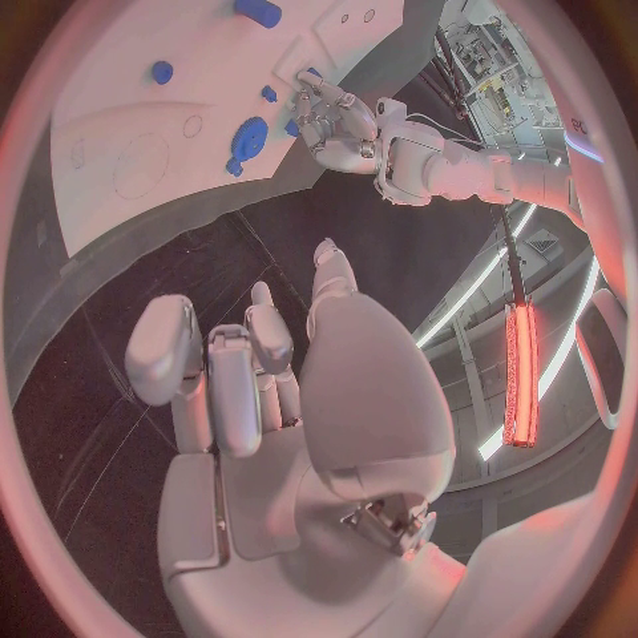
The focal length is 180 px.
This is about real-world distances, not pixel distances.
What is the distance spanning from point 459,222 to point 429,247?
29.3 centimetres

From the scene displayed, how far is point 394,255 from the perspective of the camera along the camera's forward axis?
1.039m

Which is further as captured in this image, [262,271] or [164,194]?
[262,271]

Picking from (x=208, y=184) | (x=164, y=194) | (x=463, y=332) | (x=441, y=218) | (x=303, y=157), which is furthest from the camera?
(x=463, y=332)

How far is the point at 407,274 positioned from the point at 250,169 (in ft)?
3.572

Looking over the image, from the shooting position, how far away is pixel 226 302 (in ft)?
2.662

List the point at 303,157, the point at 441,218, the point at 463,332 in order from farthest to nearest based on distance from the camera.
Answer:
1. the point at 463,332
2. the point at 441,218
3. the point at 303,157

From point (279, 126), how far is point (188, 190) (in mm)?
177

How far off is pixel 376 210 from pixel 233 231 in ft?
2.732

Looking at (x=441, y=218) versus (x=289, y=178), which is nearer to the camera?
(x=289, y=178)

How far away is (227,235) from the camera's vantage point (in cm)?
88.7

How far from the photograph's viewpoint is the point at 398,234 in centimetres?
98.7

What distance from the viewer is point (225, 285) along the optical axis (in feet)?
2.705

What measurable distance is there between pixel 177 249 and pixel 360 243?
99.3cm

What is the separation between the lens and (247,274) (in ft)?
3.021

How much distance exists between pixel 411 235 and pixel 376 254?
25.2cm

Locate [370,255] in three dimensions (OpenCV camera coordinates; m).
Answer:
(0.358, -0.311, 1.048)

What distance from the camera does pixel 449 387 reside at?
212.5cm

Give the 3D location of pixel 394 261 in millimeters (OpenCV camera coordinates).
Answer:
(522, -294, 1051)

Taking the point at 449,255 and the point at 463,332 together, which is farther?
the point at 463,332

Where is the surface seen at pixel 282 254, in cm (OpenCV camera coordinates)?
(-18.2, -31.7, 107.0)

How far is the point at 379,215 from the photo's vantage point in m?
0.950

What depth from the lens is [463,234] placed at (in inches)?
37.33
